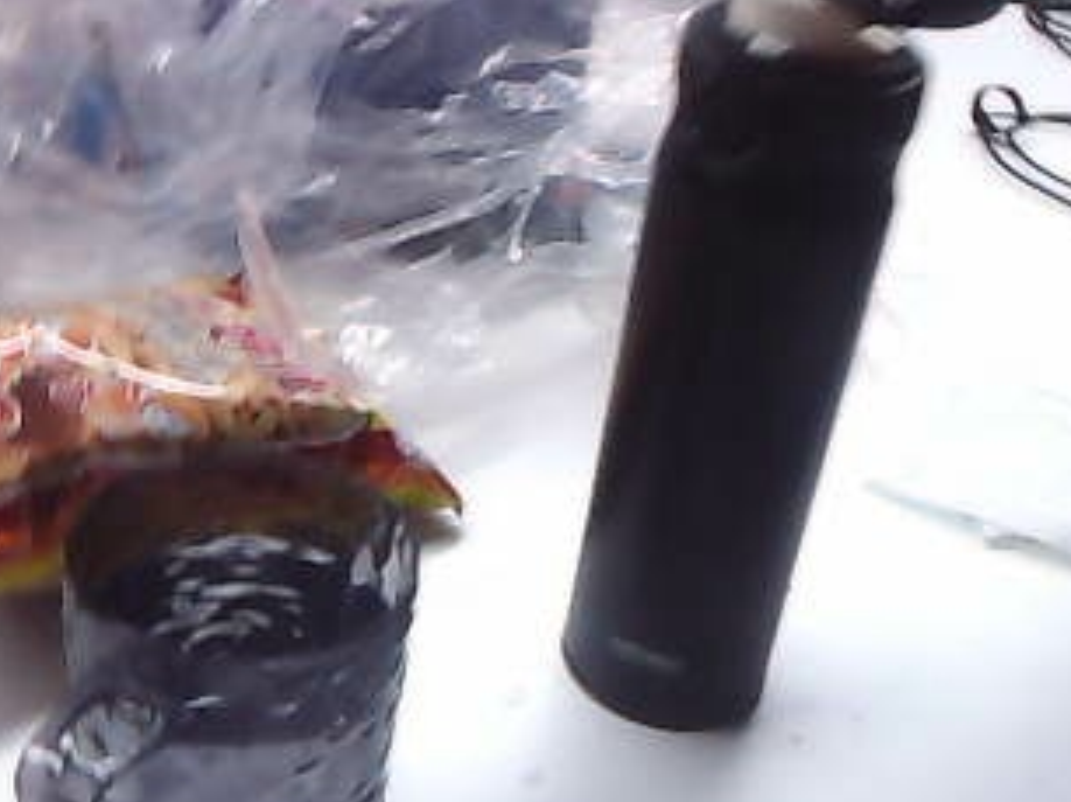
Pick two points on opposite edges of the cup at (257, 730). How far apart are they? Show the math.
Real size ≈ 7.2 cm
Edges: (69, 698), (387, 753)
Apparent size = √((387 - 69)² + (753 - 698)²) = 323 px
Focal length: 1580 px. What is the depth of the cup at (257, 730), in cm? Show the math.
Depth = focal length · real size / apparent size = 1580 · 7.2 / 323 = 35.2 cm
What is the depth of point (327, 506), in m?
0.380
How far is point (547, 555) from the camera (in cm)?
52.7
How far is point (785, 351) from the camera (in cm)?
40.1
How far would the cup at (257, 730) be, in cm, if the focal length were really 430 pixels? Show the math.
Depth = focal length · real size / apparent size = 430 · 7.2 / 323 = 9.6 cm
